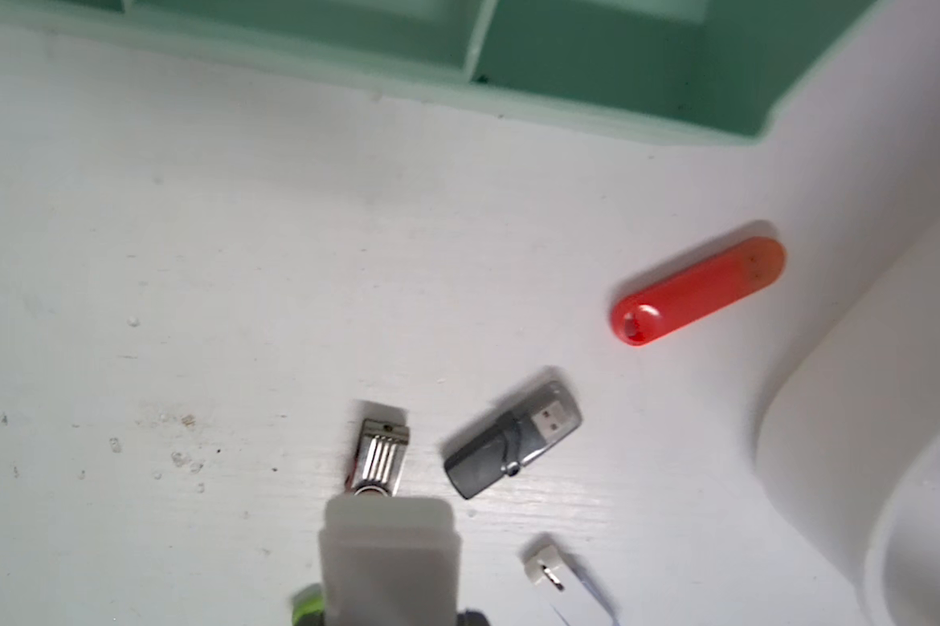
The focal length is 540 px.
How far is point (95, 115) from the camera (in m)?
0.16
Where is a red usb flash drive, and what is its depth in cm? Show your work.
Position in the image: (742, 270)
Edge pixels: (613, 331), (784, 250)
Span in the image = sqrt((784 - 613)**2 + (331 - 250)**2) = 189 px
Real span ~ 6.6 cm
Distance from the camera = focal length * real span / span in the image = 540 * 6.6 / 189 = 18.9 cm
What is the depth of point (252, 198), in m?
0.17
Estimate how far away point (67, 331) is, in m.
0.18
